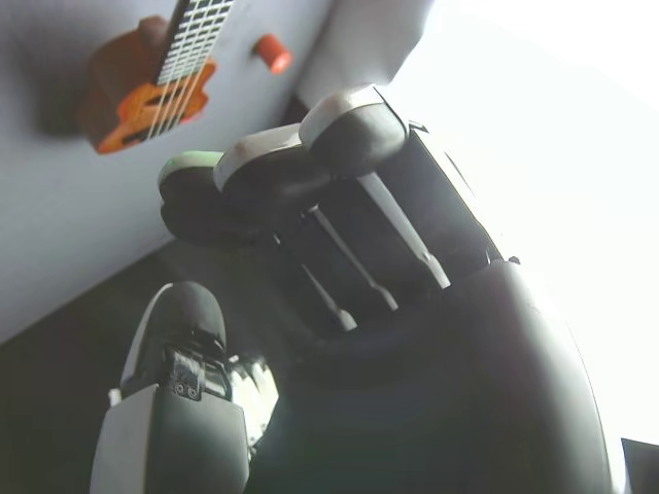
Judge whether the spot at [120, 62] lies more than 40 cm away from the camera.

No

From where this photo was taken, how far away is the spot at [107, 65]? [cm]

21.0

How far back from the lens is the spot at [131, 76]? [cm]

21.0

Distance between the spot at [120, 62] and the spot at [107, 65] please
[cm]

1.0

